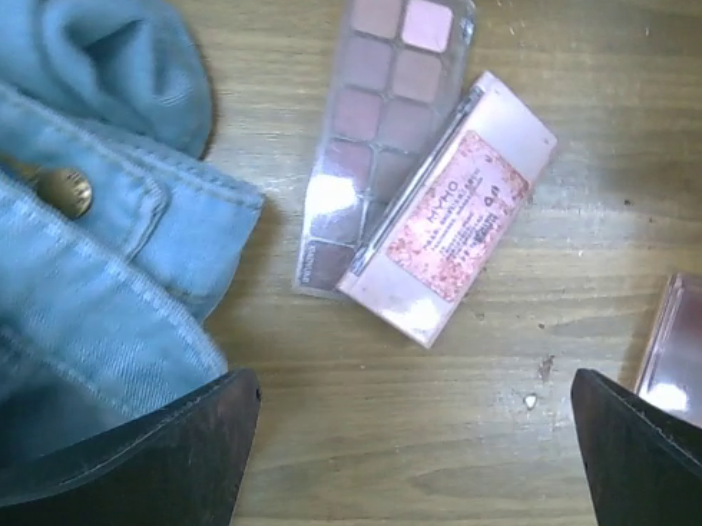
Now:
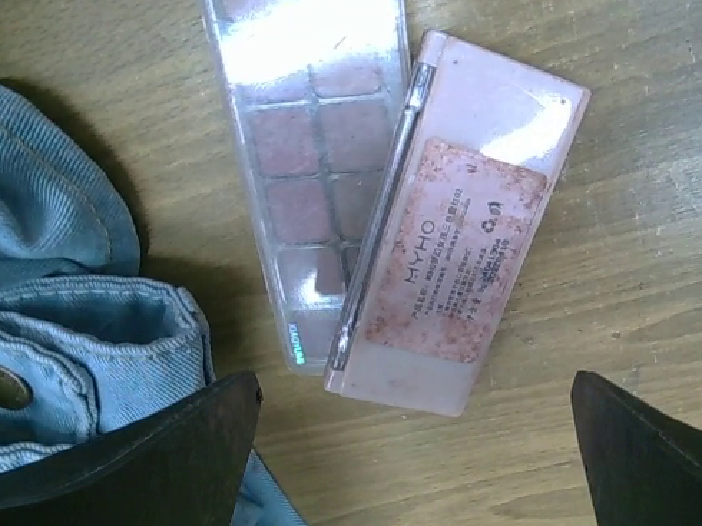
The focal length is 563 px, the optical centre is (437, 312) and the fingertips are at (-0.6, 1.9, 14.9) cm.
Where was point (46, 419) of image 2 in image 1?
[92, 233]
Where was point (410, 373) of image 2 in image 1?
[407, 294]
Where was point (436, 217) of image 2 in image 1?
[459, 181]
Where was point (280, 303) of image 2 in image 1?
[309, 228]
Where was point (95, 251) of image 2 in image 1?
[179, 133]
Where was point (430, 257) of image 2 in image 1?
[448, 208]
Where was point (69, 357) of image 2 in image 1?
[160, 178]
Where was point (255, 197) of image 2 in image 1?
[326, 137]
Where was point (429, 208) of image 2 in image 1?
[457, 173]
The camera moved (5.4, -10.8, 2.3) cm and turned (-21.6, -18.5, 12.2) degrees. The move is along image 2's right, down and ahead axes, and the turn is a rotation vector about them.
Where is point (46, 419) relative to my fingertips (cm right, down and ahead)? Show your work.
Match in image 1: (92, 233)
Lens distortion: small
With the camera's turn undone = (92, 233) rotated by (21.6, 18.5, -12.2) degrees = (256, 80)
Disparity in y = 80 - 419 = -339 px
Pixels from centre = 80 - 312 = -232 px
Depth = (focal length * move down - pixels from centre * move ahead) / disparity = (563 * (-10.8) - (-232) * 2.3) / (-339) = (-6080.4 - (-533.6)) / (-339) = -5546.8 / (-339) = 16.4 cm
Right of the camera: about -11.6 cm
Down from the camera: about 3.2 cm
Offset = (right, down, depth) - fingertips = (-11.6, 3.2, 16.4) - (-0.6, 1.9, 14.9) = (-11.0, 1.3, 1.5) cm
If I closed now, would that point be between the fingertips? no
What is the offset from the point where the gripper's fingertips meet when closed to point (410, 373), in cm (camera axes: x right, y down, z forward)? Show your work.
Match in image 1: (407, 294)
Lens distortion: small
With the camera's turn undone = (407, 294) rotated by (21.6, 18.5, -12.2) degrees = (570, 50)
Disparity in y = 50 - 373 = -323 px
Pixels from centre = 50 - 312 = -262 px
Depth = (focal length * move down - pixels from centre * move ahead) / disparity = (563 * (-10.8) - (-262) * 2.3) / (-323) = (-6080.4 - (-602.6)) / (-323) = -5477.8 / (-323) = 17.0 cm
Right of the camera = (x - centre x) * depth / focal length = (410 - 437) * 17.0 / 563 = -0.8 cm
Down from the camera = (y - centre y) * depth / focal length = (373 - 312) * 17.0 / 563 = 1.8 cm
Offset = (right, down, depth) - fingertips = (-0.8, 1.8, 17.0) - (-0.6, 1.9, 14.9) = (-0.2, -0.1, 2.1) cm
If I closed now, would that point be between the fingertips? maybe
